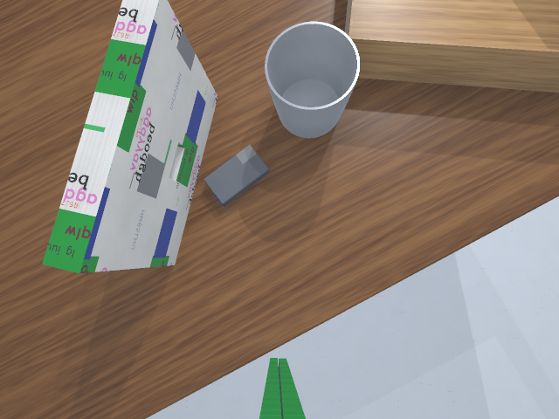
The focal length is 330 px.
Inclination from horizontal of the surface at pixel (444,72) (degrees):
90
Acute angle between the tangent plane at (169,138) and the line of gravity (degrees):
0
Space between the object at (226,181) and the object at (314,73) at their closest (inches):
1.6
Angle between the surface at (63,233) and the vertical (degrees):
90
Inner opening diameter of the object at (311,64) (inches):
2.9
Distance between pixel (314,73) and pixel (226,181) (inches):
5.8
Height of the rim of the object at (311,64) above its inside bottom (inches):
3.1
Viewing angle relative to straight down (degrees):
9
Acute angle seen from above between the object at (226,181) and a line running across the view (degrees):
37
